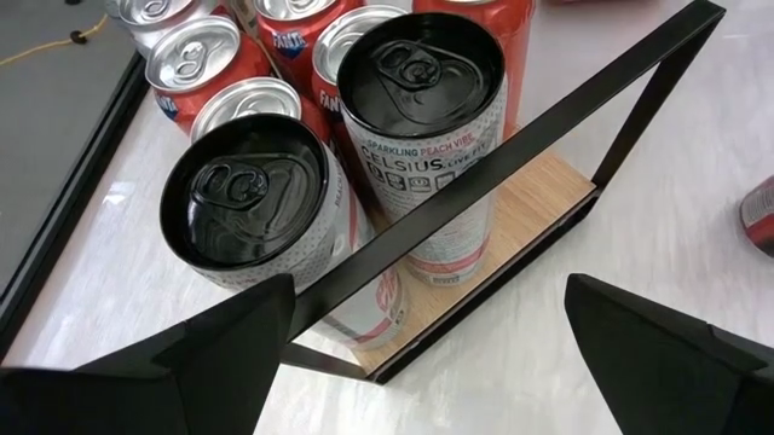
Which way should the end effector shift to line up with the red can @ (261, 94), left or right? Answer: My answer: left.
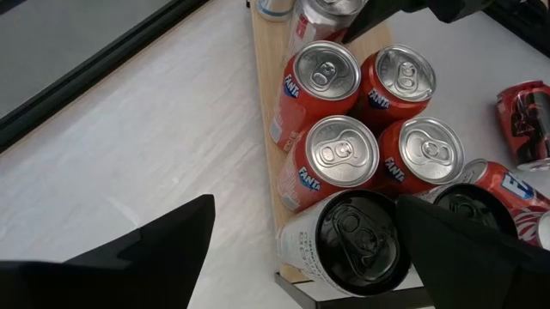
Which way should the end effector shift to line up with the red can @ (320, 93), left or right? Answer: My answer: right.
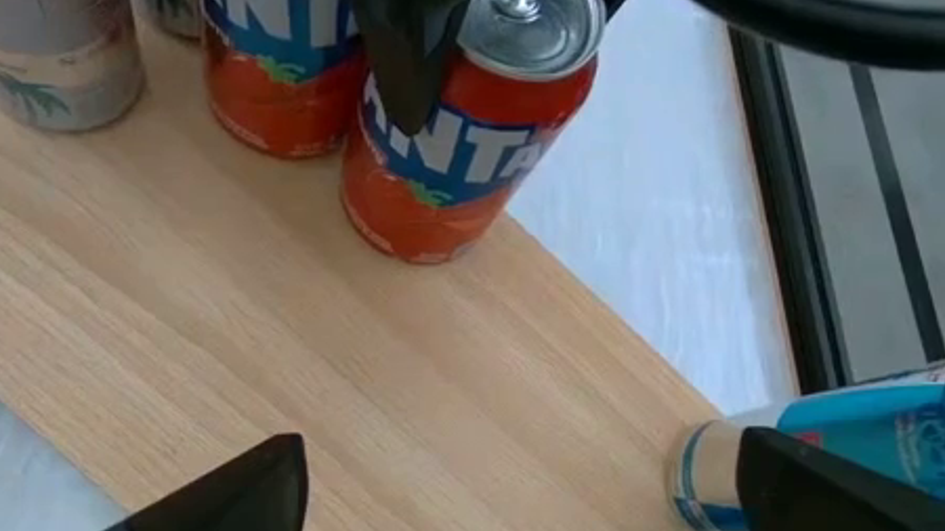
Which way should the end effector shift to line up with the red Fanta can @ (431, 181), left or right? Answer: My answer: left.
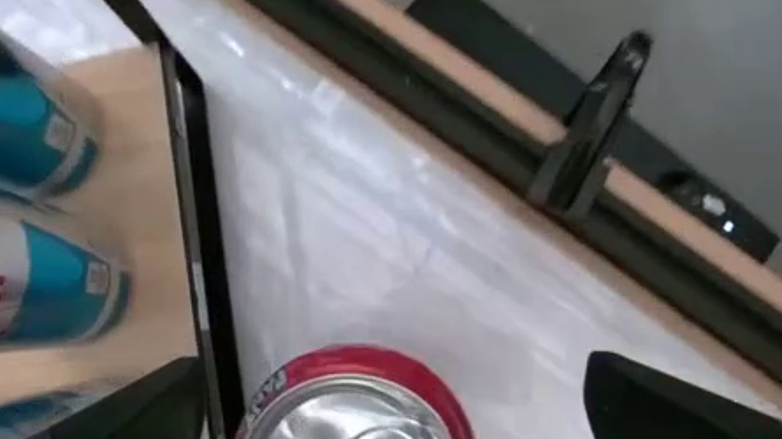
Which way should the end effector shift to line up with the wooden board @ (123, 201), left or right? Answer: My answer: left.
